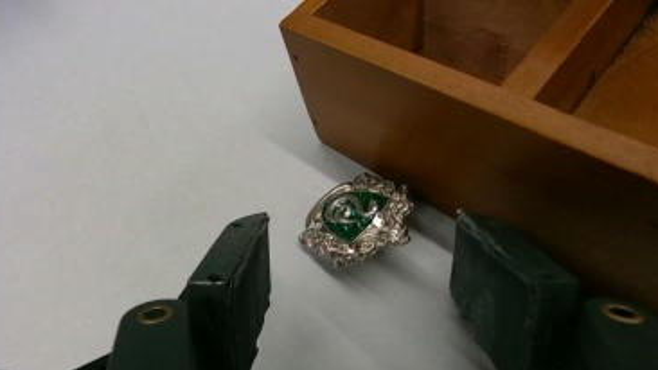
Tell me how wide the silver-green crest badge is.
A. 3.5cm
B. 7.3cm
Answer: A.
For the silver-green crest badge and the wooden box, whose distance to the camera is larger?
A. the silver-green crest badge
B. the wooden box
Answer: A.
